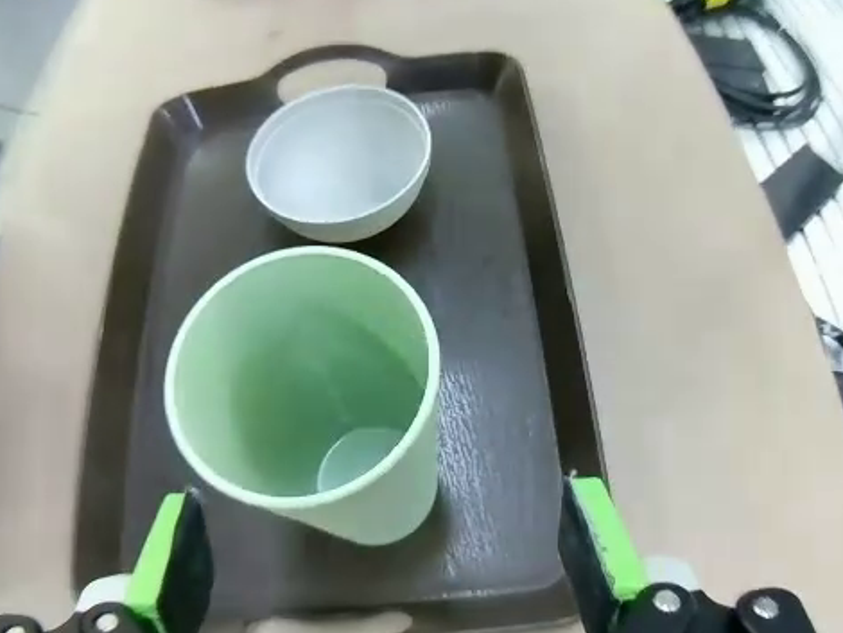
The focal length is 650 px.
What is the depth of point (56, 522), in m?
0.344
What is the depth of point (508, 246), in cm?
40.5
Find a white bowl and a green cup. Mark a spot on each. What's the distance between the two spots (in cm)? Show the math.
White bowl: pixel (339, 162), depth ≈ 42.7 cm
Green cup: pixel (304, 393), depth ≈ 28.3 cm
Gap across the image ≈ 13.8 cm
Depth gap = 42.7 - 28.3 = 14.4 cm
Distance = √(gap across the image² + depth gap²) = √(13.8² + 14.4²) = 19.9 cm
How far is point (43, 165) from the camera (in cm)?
49.5
